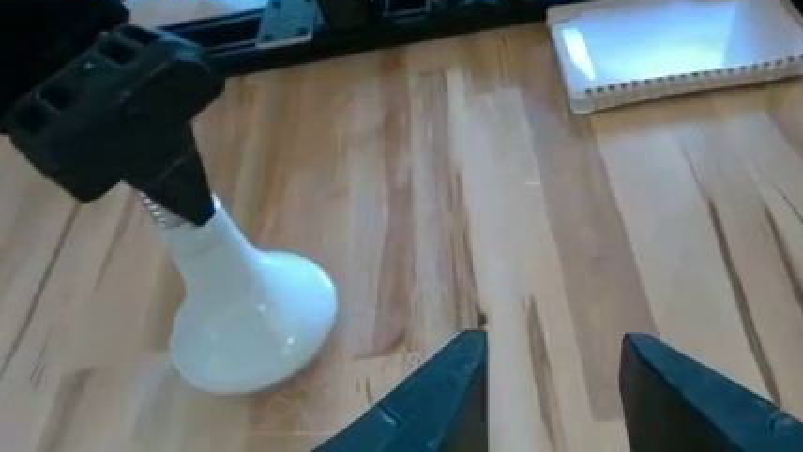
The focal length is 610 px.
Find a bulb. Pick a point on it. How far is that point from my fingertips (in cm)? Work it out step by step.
Where the fingertips would meet: pixel (541, 360), depth ≈ 11.0 cm
Bulb: pixel (252, 323), depth ≈ 31.1 cm
Forward = object depth − fingertip depth = 31.1 − 11.0 = 20.1 cm
Right of the fingertips ≈ -13.0 cm
Down from the fingertips ≈ 1.6 cm
Distance = √(forward² + right² + down²) = √(20.1² + (-13.0)² + 1.6²) = 24.0 cm
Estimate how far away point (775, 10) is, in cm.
45.7
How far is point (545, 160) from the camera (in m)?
0.415
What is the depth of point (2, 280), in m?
0.422
